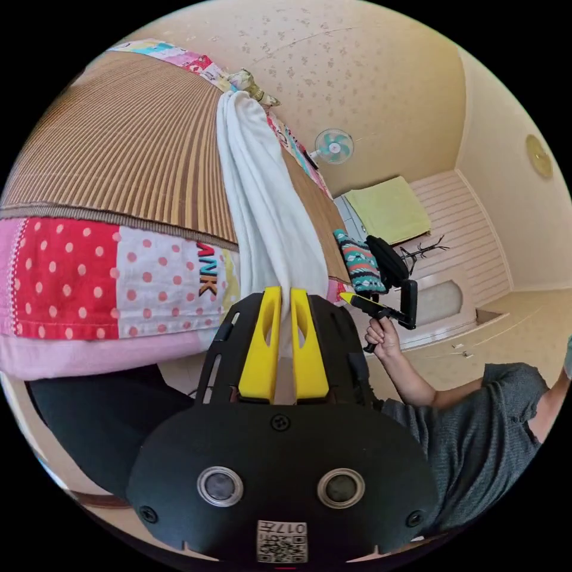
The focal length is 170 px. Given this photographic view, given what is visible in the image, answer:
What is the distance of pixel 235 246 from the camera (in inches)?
11.01

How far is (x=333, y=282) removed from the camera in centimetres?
67.4

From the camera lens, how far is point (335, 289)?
2.269 ft

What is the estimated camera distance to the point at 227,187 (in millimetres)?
293
